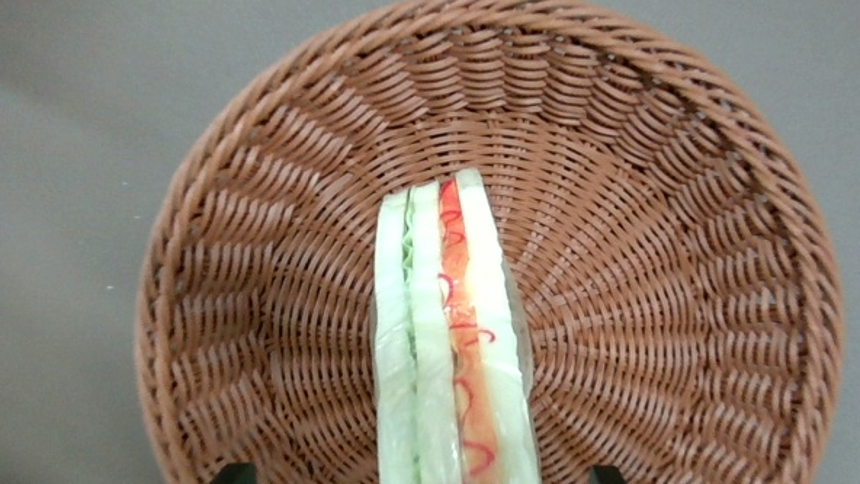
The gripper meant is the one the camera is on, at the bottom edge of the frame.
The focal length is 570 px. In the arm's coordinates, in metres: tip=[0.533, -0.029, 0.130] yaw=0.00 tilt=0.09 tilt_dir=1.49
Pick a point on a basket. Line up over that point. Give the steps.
Basket: at (668, 227)
Where the gripper would land: (427, 473)
Error right in the image ≈ 0.109 m
Error up in the image ≈ 0.075 m
Image right, in the arm's axes = (cos(yaw), sin(yaw)) = (cos(0.00), sin(0.00)) = (1.000, 0.000)
Image up, in the arm's axes = (-sin(yaw), cos(yaw)) = (0.000, 1.000)
Move = error right · image right + error up · image up = 0.109 · (1.000, 0.000) + 0.075 · (0.000, 1.000) = (0.109, 0.075) m
Target = tip + move = (0.533, -0.029) + (0.109, 0.075) = (0.642, 0.046) m
Distance to move = √(0.109² + 0.075²) = 0.132 m
Lined up before the move (within 0.02 m)? 0.132 ≥ 0.02, so no
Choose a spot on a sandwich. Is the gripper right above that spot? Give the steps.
Sandwich: at (449, 375)
Where the gripper would land: (427, 473)
Error right in the image ≈ 0.006 m
Error up in the image ≈ 0.026 m
Image right, in the arm's axes = (cos(yaw), sin(yaw)) = (cos(0.00), sin(0.00)) = (1.000, 0.000)
Image up, in the arm's axes = (-sin(yaw), cos(yaw)) = (0.000, 1.000)
Move = error right · image right + error up · image up = 0.006 · (1.000, 0.000) + 0.026 · (0.000, 1.000) = (0.006, 0.026) m
Target = tip + move = (0.533, -0.029) + (0.006, 0.026) = (0.539, -0.003) m
Distance to move = √(0.006² + 0.026²) = 0.027 m
Lined up (within 0.02 m)? 0.027 ≥ 0.02, so no
